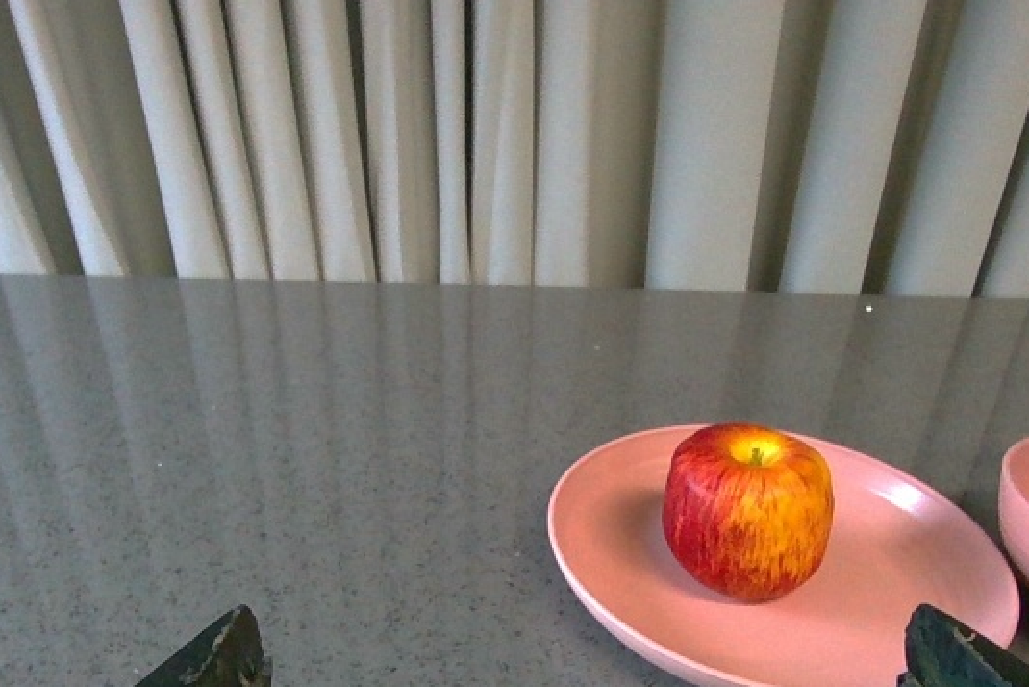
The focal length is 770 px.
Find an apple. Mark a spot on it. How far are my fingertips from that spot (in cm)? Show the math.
Where the fingertips would meet: at (568, 617), depth ≈ 10.2 cm
Apple: at (747, 491), depth ≈ 29.7 cm
Forward = object depth - fingertip depth = 29.7 - 10.2 = 19.5 cm
Right of the fingertips ≈ 8.6 cm
Down from the fingertips ≈ -0.8 cm
Total distance = √(forward² + right² + down²) = √(19.5² + 8.6² + (-0.8)²) = 21.3 cm
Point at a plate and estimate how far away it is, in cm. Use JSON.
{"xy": [816, 651], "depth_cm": 30.6}
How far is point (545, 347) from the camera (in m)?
0.60
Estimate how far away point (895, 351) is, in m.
0.61
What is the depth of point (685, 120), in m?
0.65
